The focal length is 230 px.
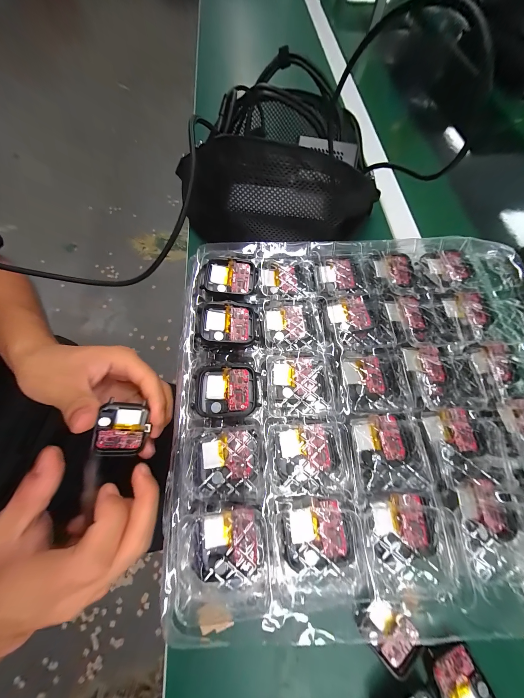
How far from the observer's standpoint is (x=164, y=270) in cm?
112.5

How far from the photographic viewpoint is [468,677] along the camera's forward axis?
16.9cm

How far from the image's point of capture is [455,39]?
642mm

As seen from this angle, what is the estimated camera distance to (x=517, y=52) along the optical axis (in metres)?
0.487

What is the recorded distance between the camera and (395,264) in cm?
22.0

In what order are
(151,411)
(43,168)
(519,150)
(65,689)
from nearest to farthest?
(151,411) < (519,150) < (65,689) < (43,168)

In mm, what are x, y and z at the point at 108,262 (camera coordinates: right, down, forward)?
(-771, -434, 1143)

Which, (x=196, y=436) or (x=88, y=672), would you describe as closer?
(x=196, y=436)

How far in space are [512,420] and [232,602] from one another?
0.716 feet

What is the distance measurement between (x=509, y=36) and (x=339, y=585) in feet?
3.399

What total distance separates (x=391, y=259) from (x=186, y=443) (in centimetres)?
24.2

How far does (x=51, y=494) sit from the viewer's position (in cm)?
15.0

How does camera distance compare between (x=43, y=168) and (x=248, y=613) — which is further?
(x=43, y=168)

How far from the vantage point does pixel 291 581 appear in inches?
5.05

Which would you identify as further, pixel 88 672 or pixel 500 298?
pixel 88 672

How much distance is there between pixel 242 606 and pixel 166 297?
118.8cm

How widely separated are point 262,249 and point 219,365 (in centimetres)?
11.8

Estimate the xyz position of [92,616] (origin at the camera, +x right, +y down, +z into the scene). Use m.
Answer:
(-0.536, 0.848, 0.717)

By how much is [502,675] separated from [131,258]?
4.845 feet

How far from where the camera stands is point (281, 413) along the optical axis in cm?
16.6

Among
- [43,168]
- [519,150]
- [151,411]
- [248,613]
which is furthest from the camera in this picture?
[43,168]

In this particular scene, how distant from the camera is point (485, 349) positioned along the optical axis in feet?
0.613

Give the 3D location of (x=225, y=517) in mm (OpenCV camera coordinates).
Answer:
(-23, 108, 145)
